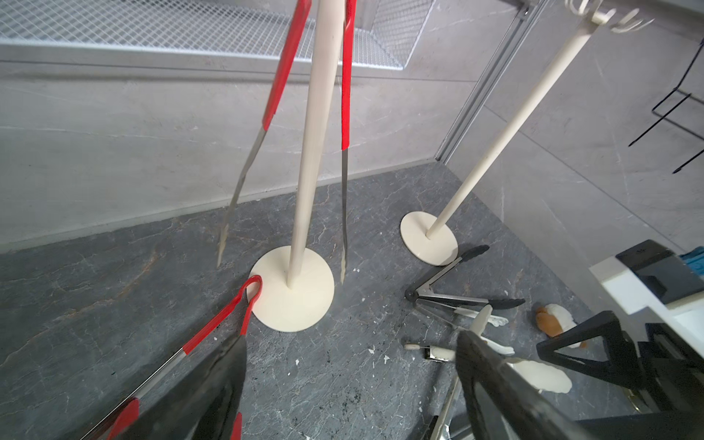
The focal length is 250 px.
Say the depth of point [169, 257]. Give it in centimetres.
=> 38.4
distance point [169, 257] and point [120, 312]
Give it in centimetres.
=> 8.5
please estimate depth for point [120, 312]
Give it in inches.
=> 12.7
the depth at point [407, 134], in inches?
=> 26.2
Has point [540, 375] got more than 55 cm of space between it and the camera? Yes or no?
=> no
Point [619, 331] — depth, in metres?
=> 0.236
